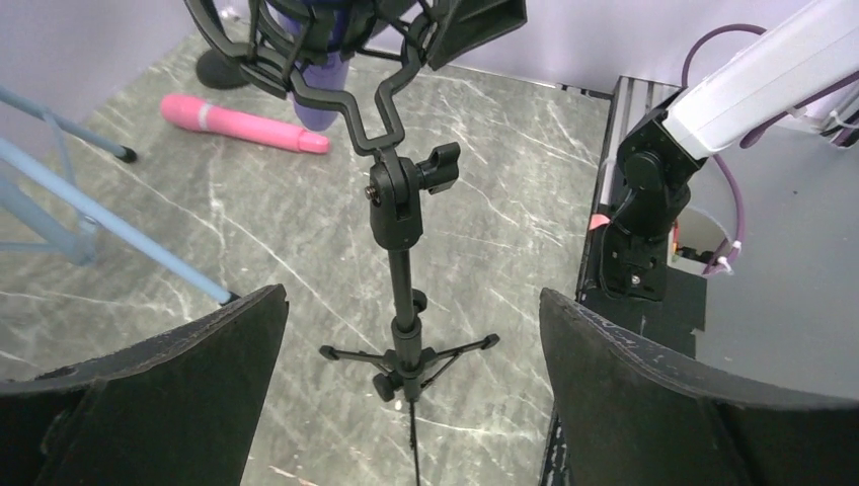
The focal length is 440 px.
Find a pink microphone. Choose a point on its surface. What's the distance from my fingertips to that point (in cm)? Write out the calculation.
Where the fingertips would meet: pixel (410, 297), depth ≈ 14.9 cm
Pink microphone: pixel (188, 111), depth ≈ 57.4 cm
Ahead = object depth - fingertip depth = 57.4 - 14.9 = 42.5 cm
Right of the fingertips ≈ -31.1 cm
Down from the fingertips ≈ -19.5 cm
Straight-line distance = √(ahead² + right² + down²) = √(42.5² + (-31.1)² + (-19.5)²) = 56.2 cm
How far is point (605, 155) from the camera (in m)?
0.581
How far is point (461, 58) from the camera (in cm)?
72.1
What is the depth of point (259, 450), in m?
0.376
